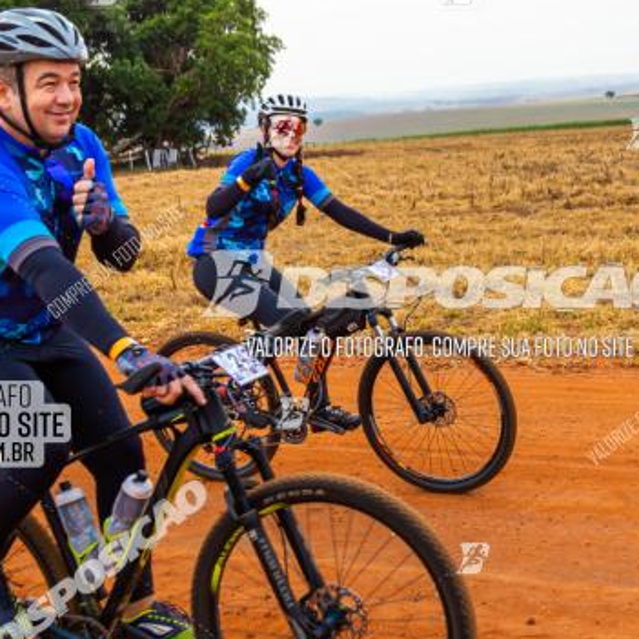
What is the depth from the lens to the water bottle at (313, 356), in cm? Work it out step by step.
Opposite edges: (317, 329), (304, 383)
Actual size across the view ≈ 35.8 cm
Apparent size = √((317 - 304)² + (383 - 329)²) = 56 px
Focal length ≈ 1000 px
Distance from the camera = focal length × actual size / apparent size = 1000 × 35.8 / 56 = 639.3 cm
